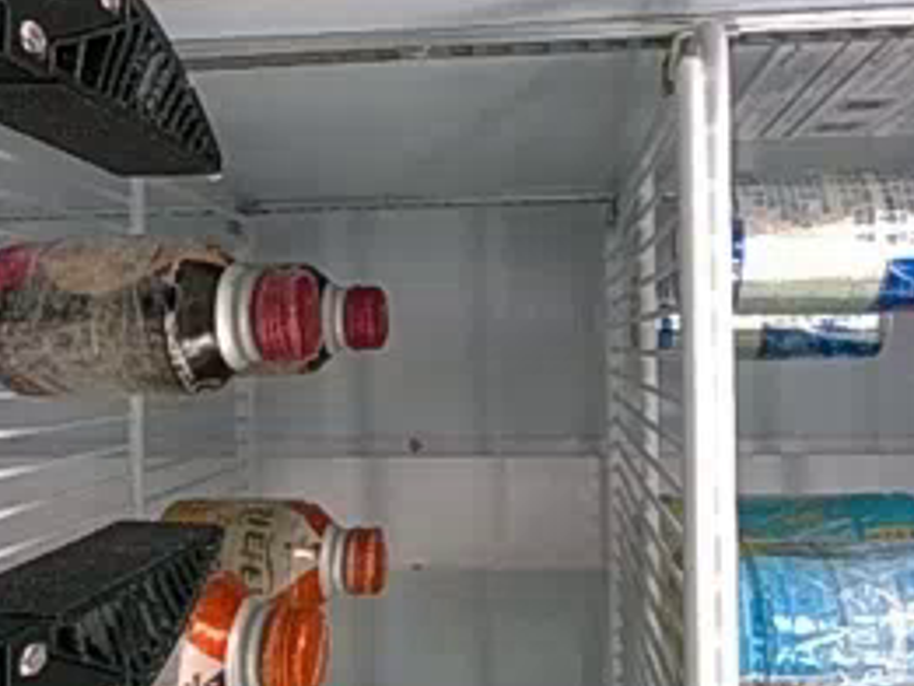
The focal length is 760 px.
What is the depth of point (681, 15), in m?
0.263
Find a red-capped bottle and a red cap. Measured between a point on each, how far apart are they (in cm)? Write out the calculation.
Red-capped bottle: at (113, 313), depth ≈ 28.2 cm
Red cap: at (285, 302), depth ≈ 29.7 cm
Offset in the image plane ≈ 6.0 cm
Depth offset = 29.7 - 28.2 = 1.5 cm
Total distance = √(offset in the image plane² + depth offset²) = √(6.0² + 1.5²) = 6.2 cm
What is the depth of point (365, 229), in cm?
58.8
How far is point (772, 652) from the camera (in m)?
0.272
